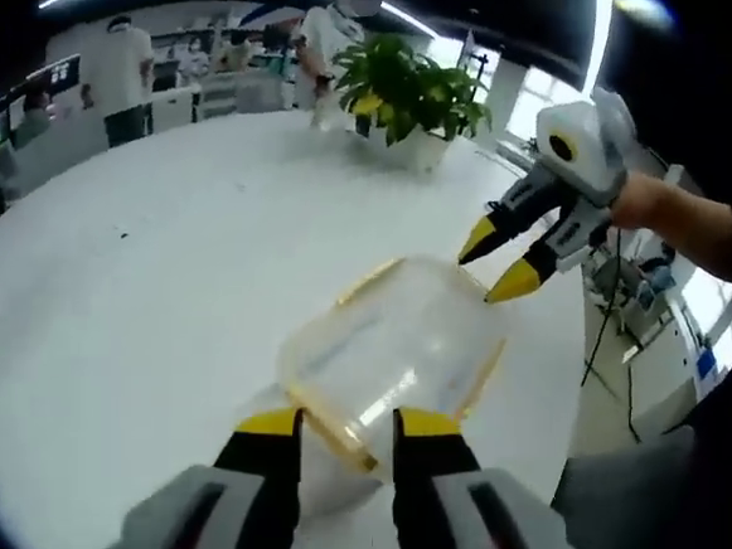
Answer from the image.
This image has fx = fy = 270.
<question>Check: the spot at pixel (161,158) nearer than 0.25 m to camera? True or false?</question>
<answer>false</answer>
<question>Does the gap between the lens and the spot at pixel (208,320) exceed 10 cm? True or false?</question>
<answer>true</answer>
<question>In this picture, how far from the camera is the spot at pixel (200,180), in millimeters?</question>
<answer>roughly 385 mm</answer>
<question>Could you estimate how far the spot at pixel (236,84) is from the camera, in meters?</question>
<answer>roughly 1.833 m</answer>
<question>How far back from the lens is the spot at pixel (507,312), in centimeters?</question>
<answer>roughly 32.3 cm</answer>
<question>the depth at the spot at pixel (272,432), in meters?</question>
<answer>roughly 0.086 m</answer>
